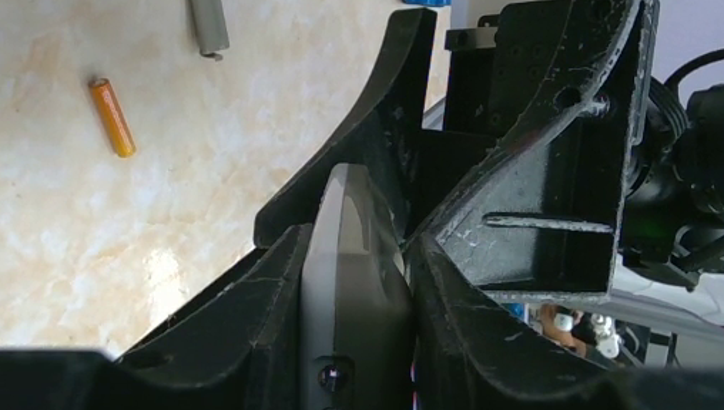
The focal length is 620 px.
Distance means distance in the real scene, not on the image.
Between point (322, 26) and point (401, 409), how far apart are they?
0.423 metres

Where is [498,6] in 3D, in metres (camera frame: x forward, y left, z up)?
(0.256, -0.058, 0.084)

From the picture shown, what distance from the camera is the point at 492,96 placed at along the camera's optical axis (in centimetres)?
23.8

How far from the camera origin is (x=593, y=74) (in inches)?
7.30

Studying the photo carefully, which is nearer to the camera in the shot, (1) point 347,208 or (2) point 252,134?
(1) point 347,208

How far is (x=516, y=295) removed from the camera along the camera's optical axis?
190 mm

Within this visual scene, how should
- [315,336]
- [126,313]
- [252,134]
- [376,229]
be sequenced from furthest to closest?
[252,134]
[126,313]
[376,229]
[315,336]

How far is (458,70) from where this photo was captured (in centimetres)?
26.3

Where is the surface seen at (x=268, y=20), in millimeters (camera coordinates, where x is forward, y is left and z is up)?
(427, 66, 130)

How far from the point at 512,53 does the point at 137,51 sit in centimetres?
20.5

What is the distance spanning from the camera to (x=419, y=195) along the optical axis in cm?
25.9

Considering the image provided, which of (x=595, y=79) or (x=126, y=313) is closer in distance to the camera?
(x=595, y=79)

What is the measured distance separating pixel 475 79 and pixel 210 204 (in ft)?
0.717

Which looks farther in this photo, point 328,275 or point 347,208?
point 347,208

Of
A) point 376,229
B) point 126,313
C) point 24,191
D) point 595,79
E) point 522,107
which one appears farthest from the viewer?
point 126,313

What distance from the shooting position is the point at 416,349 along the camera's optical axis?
108mm

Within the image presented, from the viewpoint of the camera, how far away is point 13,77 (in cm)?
26.9

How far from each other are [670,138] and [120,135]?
264mm

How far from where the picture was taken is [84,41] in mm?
297

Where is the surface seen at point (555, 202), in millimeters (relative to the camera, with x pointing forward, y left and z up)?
(200, -62, 1)

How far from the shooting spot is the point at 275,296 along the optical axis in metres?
0.101

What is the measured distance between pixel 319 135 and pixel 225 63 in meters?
0.143

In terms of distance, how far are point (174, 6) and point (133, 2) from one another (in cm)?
3.1
